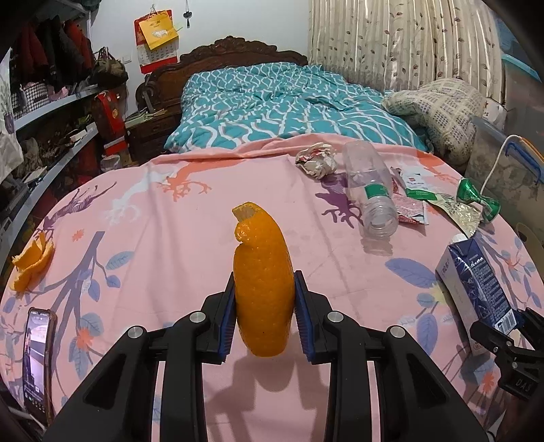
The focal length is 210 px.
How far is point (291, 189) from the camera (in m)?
0.309
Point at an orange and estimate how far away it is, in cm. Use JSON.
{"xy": [263, 269], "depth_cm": 9.1}
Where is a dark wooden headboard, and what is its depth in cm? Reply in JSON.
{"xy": [165, 83], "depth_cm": 144.2}
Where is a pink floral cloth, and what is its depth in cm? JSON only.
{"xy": [144, 240], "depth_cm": 23.5}
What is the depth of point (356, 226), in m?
0.245
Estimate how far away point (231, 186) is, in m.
0.328
